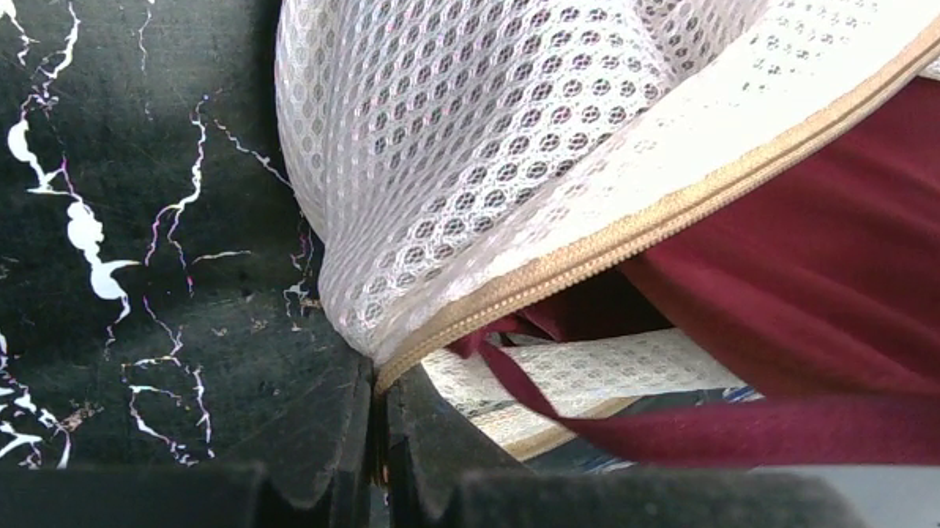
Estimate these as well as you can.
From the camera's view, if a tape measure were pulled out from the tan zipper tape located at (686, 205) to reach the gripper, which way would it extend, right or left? left
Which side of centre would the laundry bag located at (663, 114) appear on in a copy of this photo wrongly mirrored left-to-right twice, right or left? right
